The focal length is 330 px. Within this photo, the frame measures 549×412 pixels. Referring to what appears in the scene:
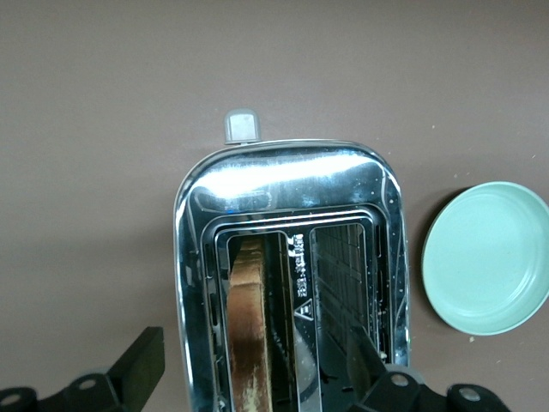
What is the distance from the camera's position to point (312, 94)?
1.273ft

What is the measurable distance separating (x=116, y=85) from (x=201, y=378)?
1.000ft

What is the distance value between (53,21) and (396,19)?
0.38m

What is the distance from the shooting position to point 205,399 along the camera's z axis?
0.20 metres

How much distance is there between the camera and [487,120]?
43.0cm

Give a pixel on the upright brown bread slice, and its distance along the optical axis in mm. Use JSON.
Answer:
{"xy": [248, 335], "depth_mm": 164}

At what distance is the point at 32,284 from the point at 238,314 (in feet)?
1.00

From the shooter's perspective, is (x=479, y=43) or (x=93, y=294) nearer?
(x=93, y=294)

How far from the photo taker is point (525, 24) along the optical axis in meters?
0.43

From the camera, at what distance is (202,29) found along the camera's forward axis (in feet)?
1.19

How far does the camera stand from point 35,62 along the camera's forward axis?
33.6 cm

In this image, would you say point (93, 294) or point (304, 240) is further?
point (93, 294)

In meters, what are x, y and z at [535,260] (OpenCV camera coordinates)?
(0.348, 0.068, 0.444)

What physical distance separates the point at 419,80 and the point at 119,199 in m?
0.38

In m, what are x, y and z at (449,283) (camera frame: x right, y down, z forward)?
(0.225, 0.097, 0.431)

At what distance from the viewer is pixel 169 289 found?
377 millimetres

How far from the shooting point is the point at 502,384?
46.8 cm

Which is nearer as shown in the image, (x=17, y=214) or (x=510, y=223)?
(x=17, y=214)
